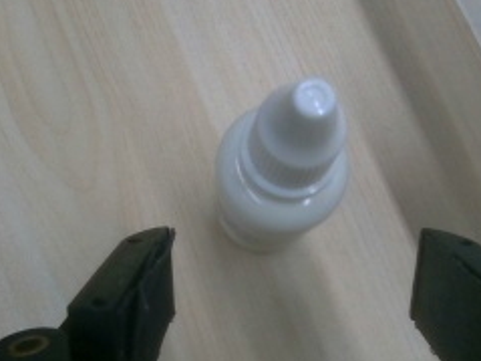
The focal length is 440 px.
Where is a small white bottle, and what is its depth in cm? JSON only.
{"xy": [280, 164], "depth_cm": 8.5}
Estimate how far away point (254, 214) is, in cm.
10.0
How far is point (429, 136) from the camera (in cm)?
15.6
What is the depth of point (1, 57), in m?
0.15
